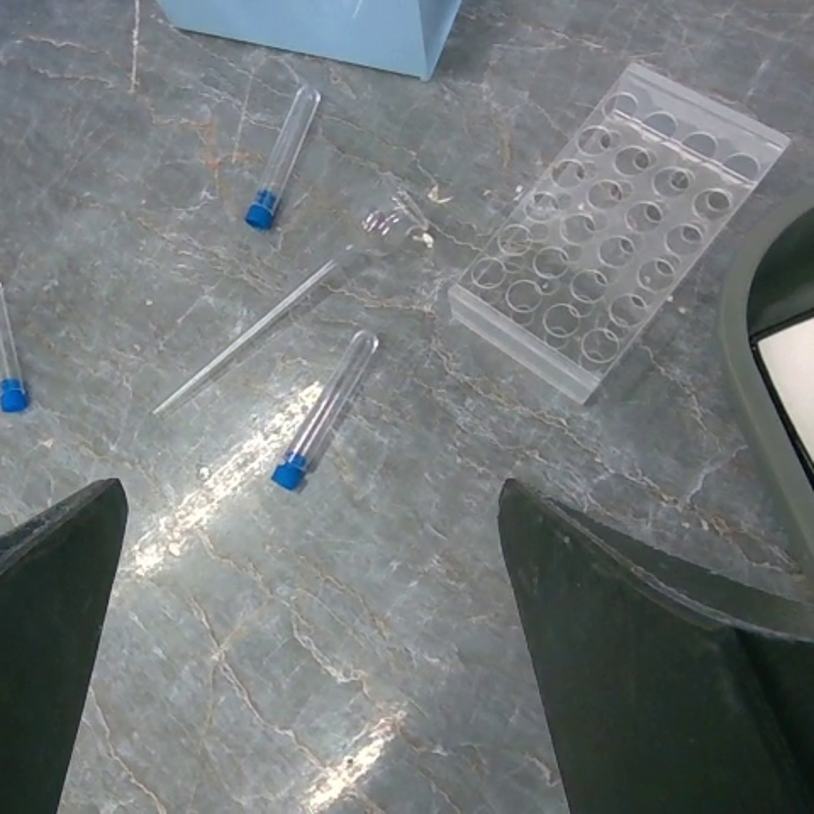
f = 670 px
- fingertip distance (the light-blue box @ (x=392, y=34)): 28 cm
